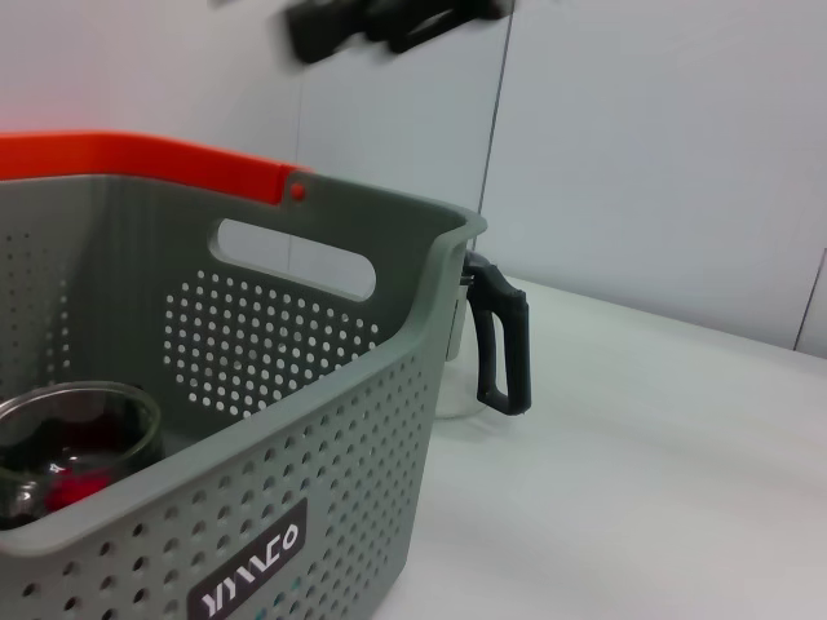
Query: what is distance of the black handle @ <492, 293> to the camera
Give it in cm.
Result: Maybe 55.2 centimeters.
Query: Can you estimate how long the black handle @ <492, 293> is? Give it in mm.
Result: Around 110 millimeters, longest side.
